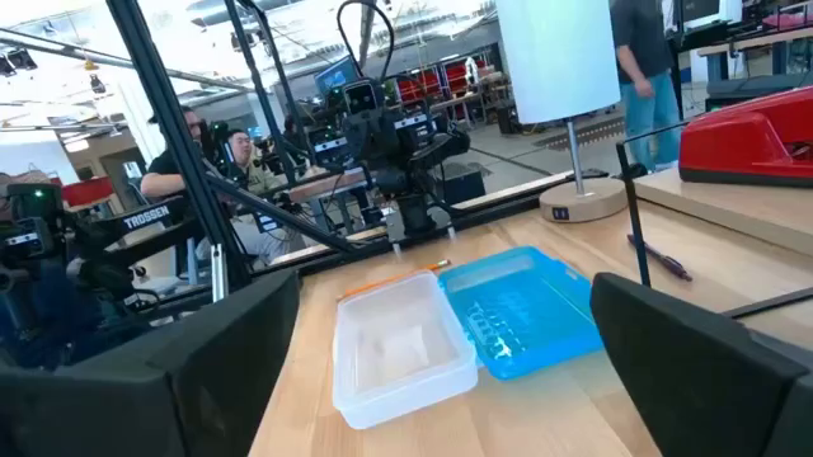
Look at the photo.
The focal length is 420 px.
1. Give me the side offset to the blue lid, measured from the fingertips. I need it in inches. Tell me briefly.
Looks like 4.8 in to the right.
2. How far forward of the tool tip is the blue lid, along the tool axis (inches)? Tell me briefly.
About 13.0 in along the axis.
